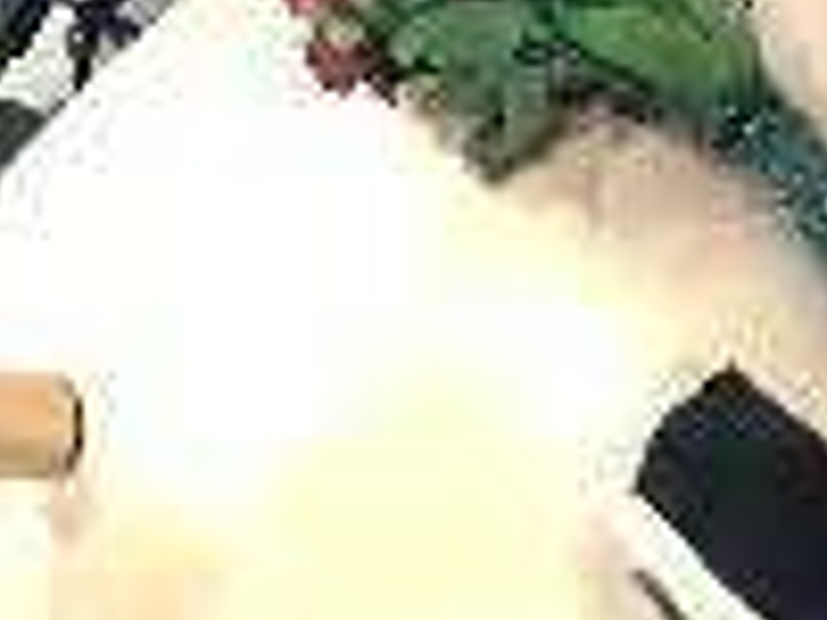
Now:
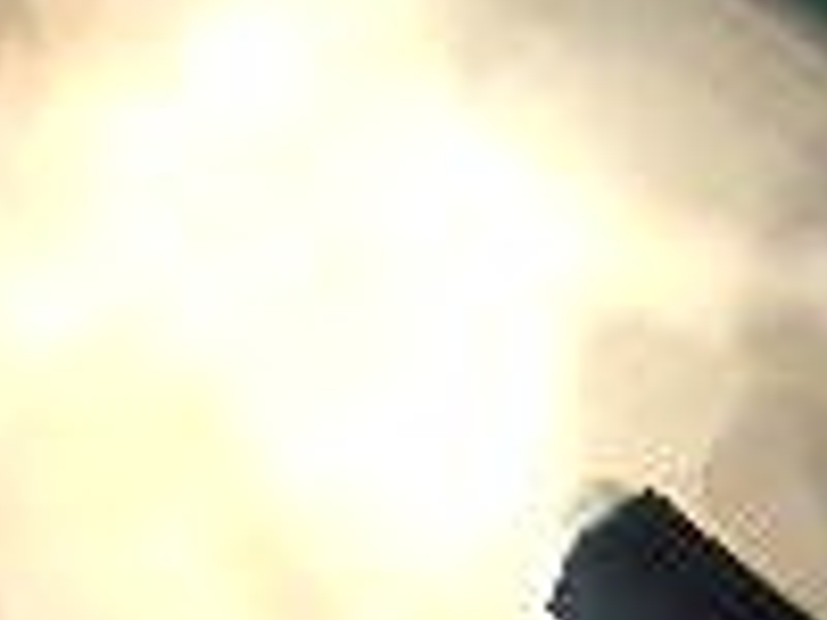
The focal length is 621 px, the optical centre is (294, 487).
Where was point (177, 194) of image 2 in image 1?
[657, 333]
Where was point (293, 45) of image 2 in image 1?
[746, 310]
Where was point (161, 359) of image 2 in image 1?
[600, 400]
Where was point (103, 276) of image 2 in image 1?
[583, 345]
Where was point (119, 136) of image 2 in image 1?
[635, 290]
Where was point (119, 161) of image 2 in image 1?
[629, 301]
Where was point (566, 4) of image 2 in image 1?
out of view
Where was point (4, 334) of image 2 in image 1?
[465, 338]
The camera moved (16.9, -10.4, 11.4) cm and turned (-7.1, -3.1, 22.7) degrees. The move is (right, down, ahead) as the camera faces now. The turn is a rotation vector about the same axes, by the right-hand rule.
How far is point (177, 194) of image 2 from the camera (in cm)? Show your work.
Same point in image 1: (657, 333)
Lens distortion: too large to triangulate
Estimated depth ≈ 13.5 cm
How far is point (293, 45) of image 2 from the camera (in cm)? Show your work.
Same point in image 1: (746, 310)
Lens distortion: too large to triangulate
Estimated depth ≈ 10.3 cm
